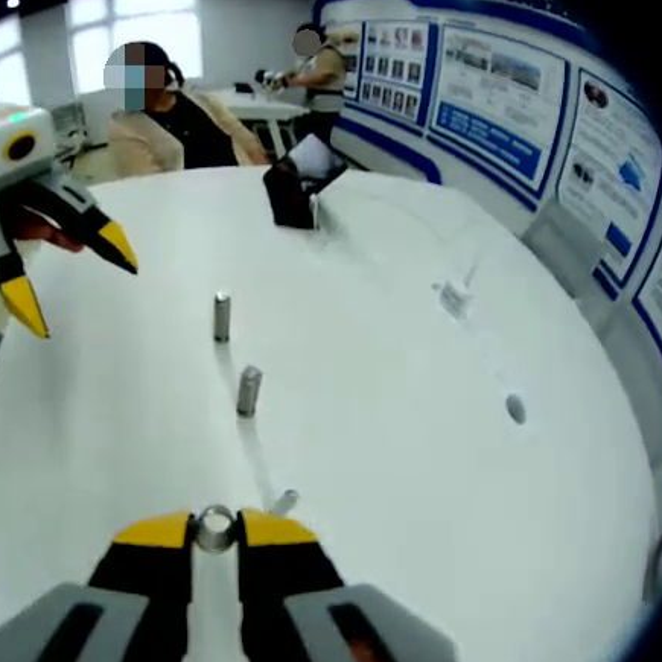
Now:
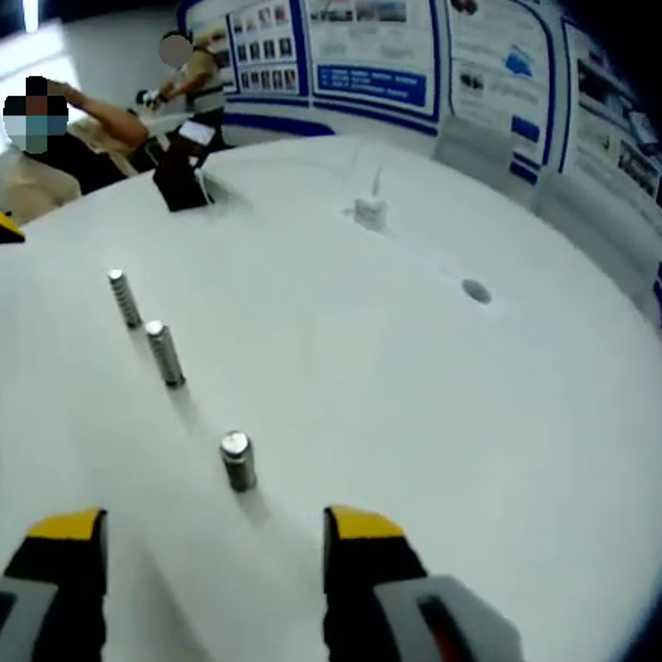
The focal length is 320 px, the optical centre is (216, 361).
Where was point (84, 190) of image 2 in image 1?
[188, 161]
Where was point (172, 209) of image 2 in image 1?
[278, 222]
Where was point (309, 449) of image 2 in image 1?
[336, 508]
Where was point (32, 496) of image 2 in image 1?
[89, 472]
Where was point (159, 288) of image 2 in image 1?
[250, 309]
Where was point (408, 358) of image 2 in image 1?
[439, 455]
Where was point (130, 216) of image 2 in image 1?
[234, 214]
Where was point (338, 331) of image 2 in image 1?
[393, 411]
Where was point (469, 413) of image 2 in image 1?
[466, 519]
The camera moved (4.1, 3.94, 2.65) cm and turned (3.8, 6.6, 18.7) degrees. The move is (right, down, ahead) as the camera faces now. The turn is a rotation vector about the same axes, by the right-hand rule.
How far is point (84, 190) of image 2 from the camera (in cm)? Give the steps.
In image 1: (188, 161)
Lens distortion: too large to triangulate
Depth ≈ 80.1 cm
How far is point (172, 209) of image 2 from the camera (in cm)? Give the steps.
In image 1: (278, 222)
Lens distortion: too large to triangulate
Depth ≈ 44.9 cm
